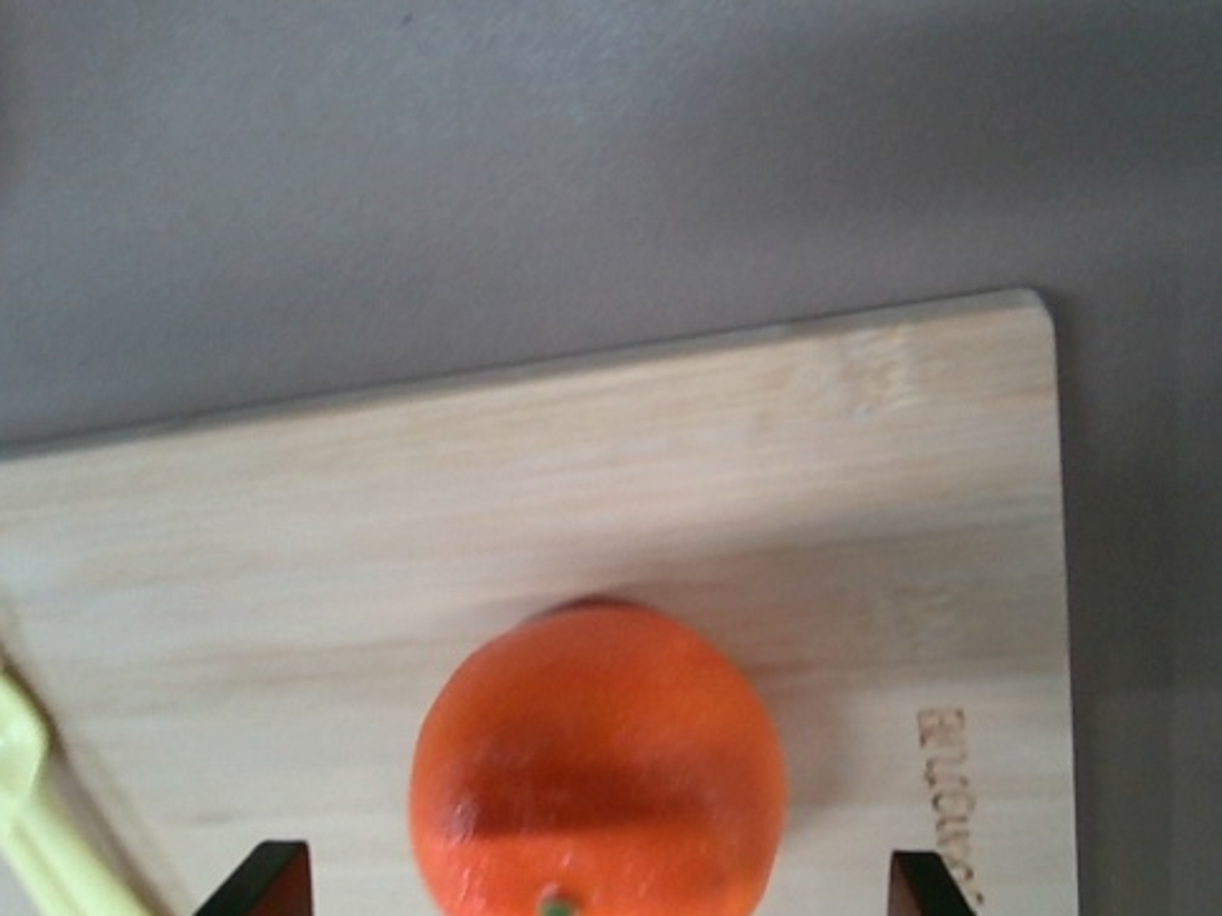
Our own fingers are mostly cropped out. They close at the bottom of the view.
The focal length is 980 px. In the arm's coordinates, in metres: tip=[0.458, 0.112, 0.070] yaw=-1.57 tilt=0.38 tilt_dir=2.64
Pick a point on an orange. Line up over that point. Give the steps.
Orange: at (598, 793)
Going straight down, the gripper lands at: (618, 852)
Offset right in the image ~ -0.004 m
Offset up in the image ~ 0.010 m
Image right, in the arm's axes = (cos(yaw), sin(yaw)) = (cos(-1.57), sin(-1.57)) = (0.001, -1.000)
Image up, in the arm's axes = (-sin(yaw), cos(yaw)) = (1.000, 0.001)
Move = offset right * image right + offset up * image up = -0.004 * (0.001, -1.000) + 0.010 * (1.000, 0.001) = (0.010, 0.004) m
New position = tip + move = (0.458, 0.112) + (0.010, 0.004) = (0.468, 0.116) m
Length of the move = sqrt(0.010**2 + 0.004**2) = 0.011 m
Lined up already (within 0.02 m)? 0.011 < 0.02, so yes
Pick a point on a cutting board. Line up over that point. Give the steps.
Cutting board: at (479, 573)
Going straight down, the gripper lands at: (618, 852)
Offset right in the image ~ -0.042 m
Offset up in the image ~ 0.027 m
Image right, in the arm's axes = (cos(yaw), sin(yaw)) = (cos(-1.57), sin(-1.57)) = (0.001, -1.000)
Image up, in the arm's axes = (-sin(yaw), cos(yaw)) = (1.000, 0.001)
Move = offset right * image right + offset up * image up = -0.042 * (0.001, -1.000) + 0.027 * (1.000, 0.001) = (0.027, 0.042) m
New position = tip + move = (0.458, 0.112) + (0.027, 0.042) = (0.485, 0.154) m
Length of the move = sqrt(0.027**2 + 0.042**2) = 0.050 m
Lined up already (within 0.02 m)? 0.050 >= 0.02, so no
